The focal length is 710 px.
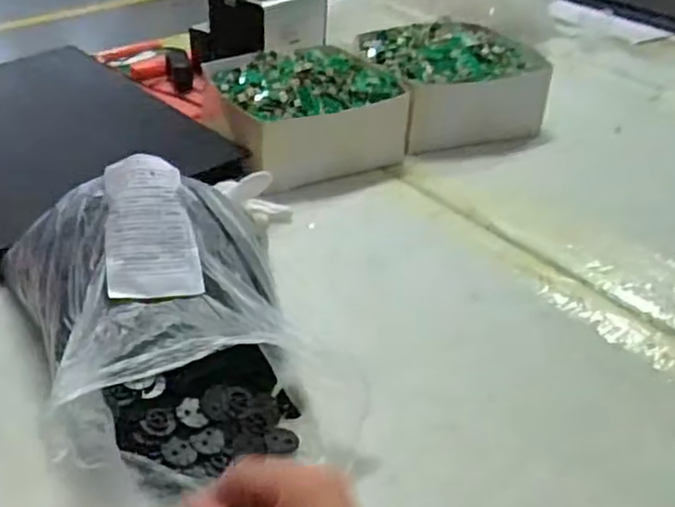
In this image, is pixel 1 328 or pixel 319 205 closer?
pixel 1 328

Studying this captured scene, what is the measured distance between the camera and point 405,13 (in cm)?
142.5

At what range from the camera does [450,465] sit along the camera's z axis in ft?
1.757

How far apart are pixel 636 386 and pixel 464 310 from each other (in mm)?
149

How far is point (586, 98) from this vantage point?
110.5 centimetres

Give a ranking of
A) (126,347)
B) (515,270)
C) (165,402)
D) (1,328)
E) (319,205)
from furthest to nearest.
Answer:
(319,205) > (515,270) > (1,328) > (165,402) > (126,347)

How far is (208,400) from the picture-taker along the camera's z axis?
1.724ft

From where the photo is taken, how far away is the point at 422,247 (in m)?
0.740

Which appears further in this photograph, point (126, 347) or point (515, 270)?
point (515, 270)

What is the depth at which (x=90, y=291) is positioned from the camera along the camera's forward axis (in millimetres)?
490

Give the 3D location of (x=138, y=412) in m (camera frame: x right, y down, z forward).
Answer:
(-0.146, 0.116, 0.500)

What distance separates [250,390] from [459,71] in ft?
1.861

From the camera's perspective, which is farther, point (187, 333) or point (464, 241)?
point (464, 241)

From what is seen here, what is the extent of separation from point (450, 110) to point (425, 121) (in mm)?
33

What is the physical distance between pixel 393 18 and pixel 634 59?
449 mm

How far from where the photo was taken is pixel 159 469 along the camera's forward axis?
0.481 m

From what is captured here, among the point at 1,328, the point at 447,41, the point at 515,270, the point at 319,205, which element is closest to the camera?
the point at 1,328

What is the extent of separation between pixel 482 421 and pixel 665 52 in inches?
36.94

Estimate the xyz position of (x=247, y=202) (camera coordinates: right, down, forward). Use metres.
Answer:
(-0.102, -0.056, 0.778)

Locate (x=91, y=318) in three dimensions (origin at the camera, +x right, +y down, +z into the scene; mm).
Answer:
(-174, 46, 479)

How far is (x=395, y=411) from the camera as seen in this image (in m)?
0.558

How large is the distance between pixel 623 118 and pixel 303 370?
2.318ft

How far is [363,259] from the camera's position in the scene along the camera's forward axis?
28.41 inches
